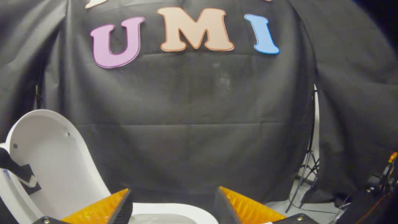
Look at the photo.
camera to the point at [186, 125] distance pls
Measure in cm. Looks like 79.1 cm.
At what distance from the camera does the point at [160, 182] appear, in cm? 77.3 cm.
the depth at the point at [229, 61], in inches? The depth is 31.6 in.
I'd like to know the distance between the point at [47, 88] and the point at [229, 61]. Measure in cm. Around 97.0 cm.
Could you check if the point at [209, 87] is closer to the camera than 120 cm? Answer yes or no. Yes
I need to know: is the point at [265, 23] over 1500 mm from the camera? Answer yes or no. No
